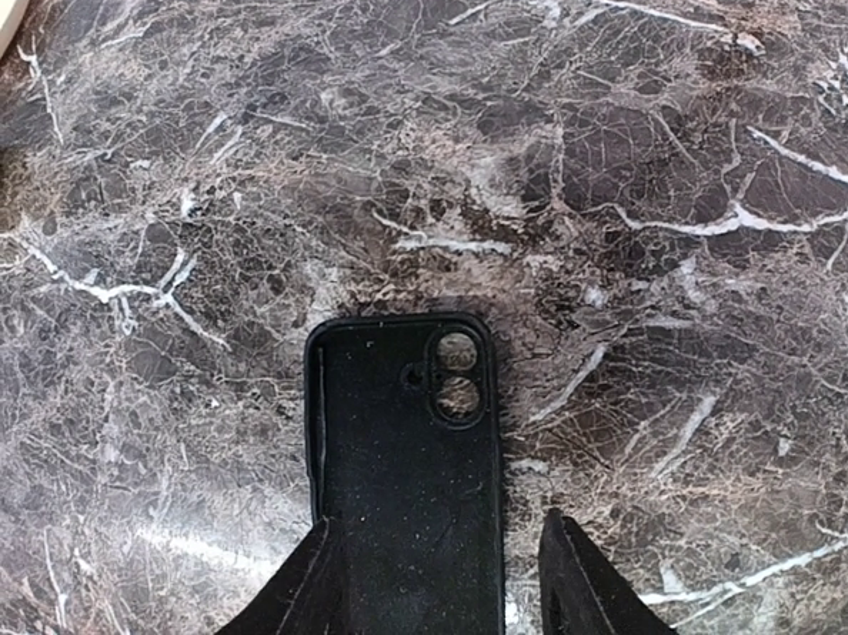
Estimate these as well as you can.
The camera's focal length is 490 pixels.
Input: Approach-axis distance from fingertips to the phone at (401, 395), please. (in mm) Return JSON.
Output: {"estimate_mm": 93}
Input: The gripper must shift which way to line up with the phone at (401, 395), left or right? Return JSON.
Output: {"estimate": "left"}
